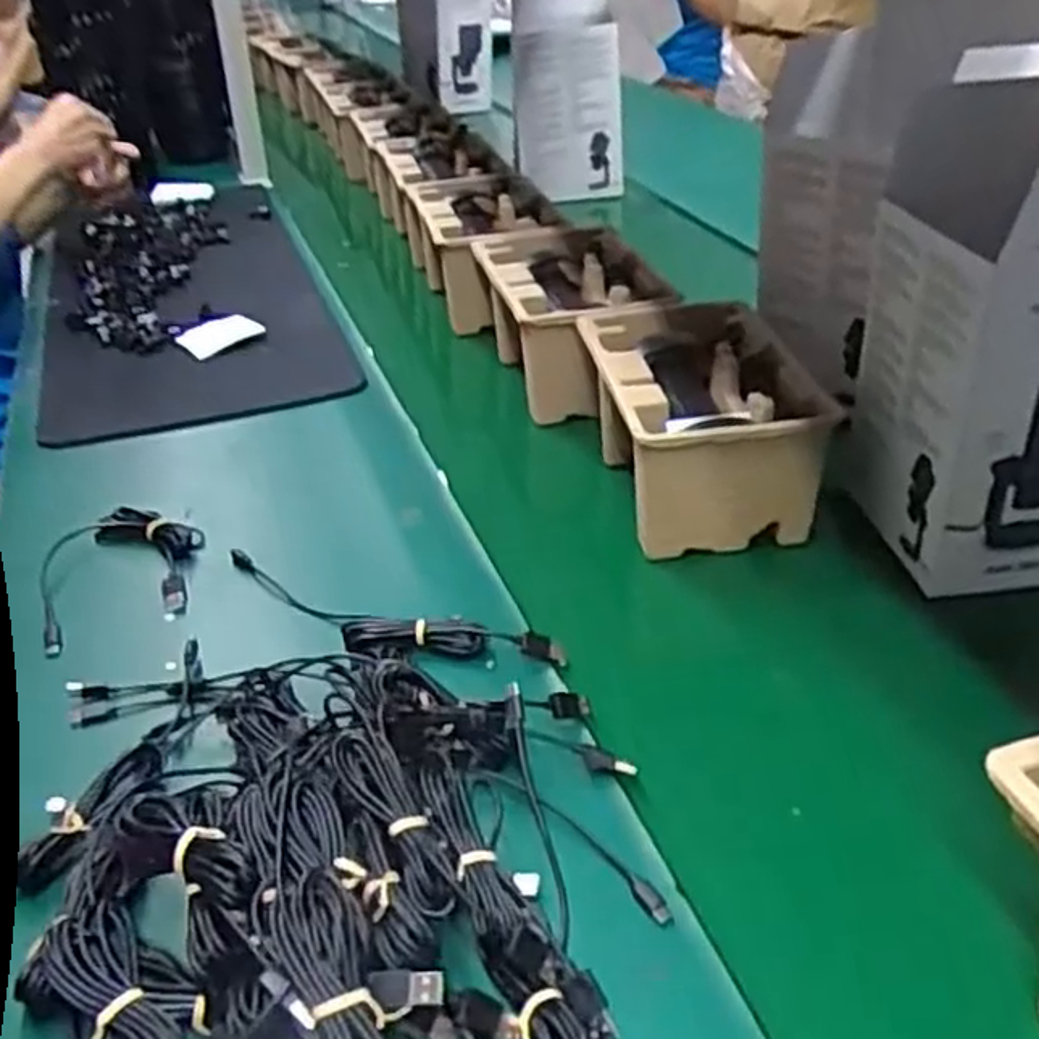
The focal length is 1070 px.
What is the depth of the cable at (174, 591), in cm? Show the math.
Edge pixels: (40, 597), (206, 542)
True size ≈ 12.4 cm
Size in pixels = √((206 - 40)² + (597 - 542)²) = 175 px
Distance from the camera = focal length · true size / size in pixels = 1070 · 12.4 / 175 = 75.8 cm
